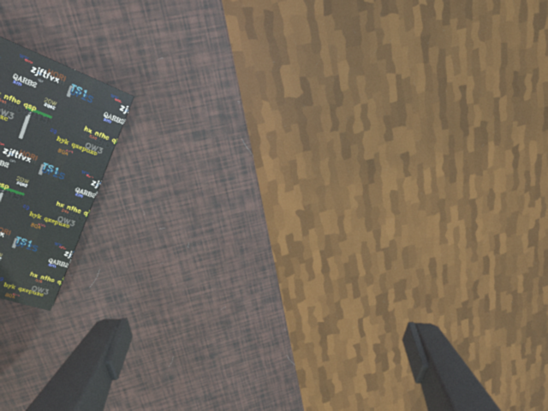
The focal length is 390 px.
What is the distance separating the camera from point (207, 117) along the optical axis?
0.343 m

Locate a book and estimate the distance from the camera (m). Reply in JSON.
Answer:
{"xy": [49, 167], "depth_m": 0.314}

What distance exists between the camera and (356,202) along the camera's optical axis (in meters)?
1.109

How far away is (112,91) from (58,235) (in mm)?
128

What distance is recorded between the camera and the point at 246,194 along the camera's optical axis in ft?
1.212

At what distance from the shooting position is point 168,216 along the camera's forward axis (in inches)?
14.06

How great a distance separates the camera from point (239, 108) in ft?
1.139

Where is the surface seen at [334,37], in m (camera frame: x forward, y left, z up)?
(0.974, -0.150, 0.419)

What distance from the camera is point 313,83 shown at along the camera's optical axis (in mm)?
992

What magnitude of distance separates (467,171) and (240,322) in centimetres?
100.5

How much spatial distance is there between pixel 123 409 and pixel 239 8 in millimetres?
838

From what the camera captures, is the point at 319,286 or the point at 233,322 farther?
the point at 319,286

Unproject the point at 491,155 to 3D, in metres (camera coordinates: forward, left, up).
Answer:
(1.175, -0.654, 0.150)

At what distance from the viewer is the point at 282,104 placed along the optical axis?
0.987 metres

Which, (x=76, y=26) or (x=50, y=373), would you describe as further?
(x=50, y=373)

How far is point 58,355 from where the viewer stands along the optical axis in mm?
367

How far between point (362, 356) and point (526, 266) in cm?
63.6

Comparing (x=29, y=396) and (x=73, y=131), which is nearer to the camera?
(x=73, y=131)
